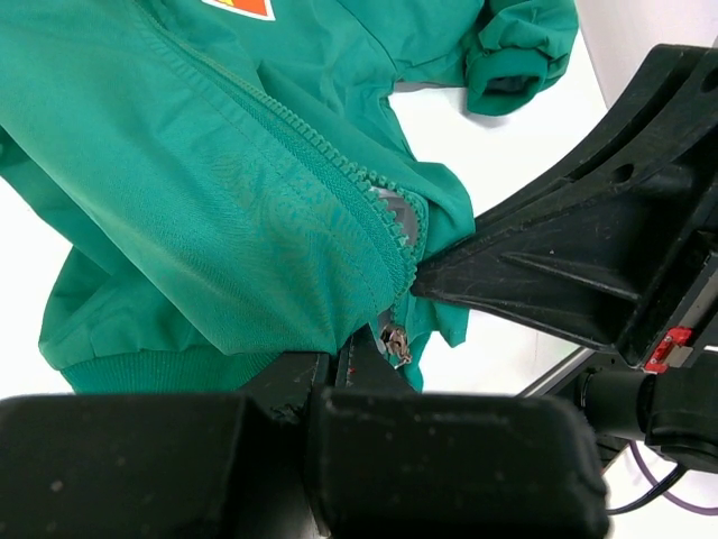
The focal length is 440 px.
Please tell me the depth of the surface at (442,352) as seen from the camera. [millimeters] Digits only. 367
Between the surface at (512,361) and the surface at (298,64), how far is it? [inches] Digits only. 12.1
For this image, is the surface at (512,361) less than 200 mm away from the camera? nope
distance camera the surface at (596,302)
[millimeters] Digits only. 165
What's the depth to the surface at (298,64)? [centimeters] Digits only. 28.2
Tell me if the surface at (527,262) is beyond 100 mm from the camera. yep
